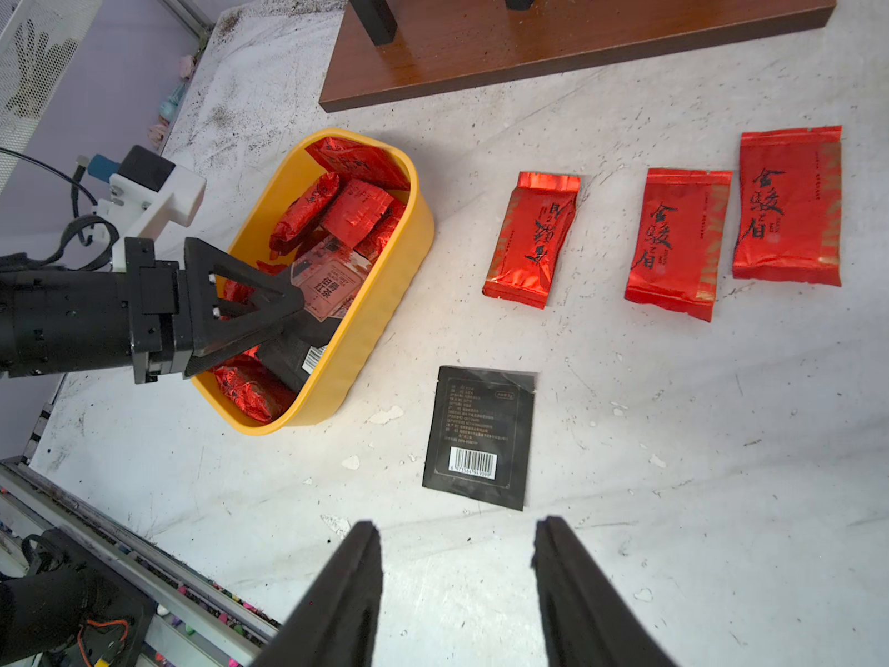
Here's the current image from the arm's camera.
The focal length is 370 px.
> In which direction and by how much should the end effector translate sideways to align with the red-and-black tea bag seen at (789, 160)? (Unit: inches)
right: 9
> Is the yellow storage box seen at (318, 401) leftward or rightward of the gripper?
left
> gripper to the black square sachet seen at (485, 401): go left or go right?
right
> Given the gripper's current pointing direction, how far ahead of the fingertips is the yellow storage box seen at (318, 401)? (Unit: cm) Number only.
18
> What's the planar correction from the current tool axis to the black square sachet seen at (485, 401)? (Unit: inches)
right: 1, then down: 4
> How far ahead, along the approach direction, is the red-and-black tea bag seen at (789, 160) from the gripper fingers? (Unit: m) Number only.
0.21
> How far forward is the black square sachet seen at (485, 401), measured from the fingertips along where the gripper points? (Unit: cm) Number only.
17
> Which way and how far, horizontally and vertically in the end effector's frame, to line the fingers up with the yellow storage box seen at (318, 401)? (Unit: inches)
left: 4, then down: 4
